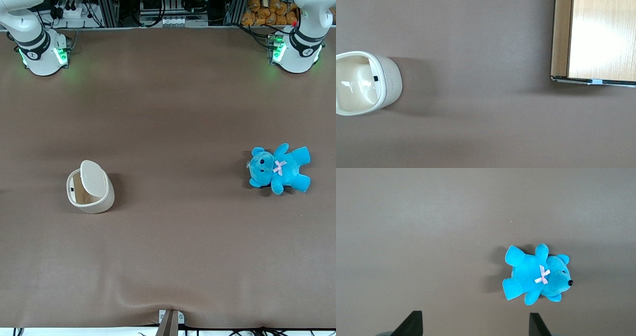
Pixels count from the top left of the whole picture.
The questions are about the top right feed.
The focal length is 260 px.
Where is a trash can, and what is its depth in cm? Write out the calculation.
Pixel: (359, 82)
Edge pixels: (350, 51), (361, 113)
Span in pixels = sqrt((361 - 350)**2 + (113 - 51)**2) = 63 px
True span ~ 12.9 cm
Depth = focal length * true span / span in pixels = 260 * 12.9 / 63 = 53.2 cm
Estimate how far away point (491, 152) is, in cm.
66.6
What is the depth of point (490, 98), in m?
0.656
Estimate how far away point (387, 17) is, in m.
0.647
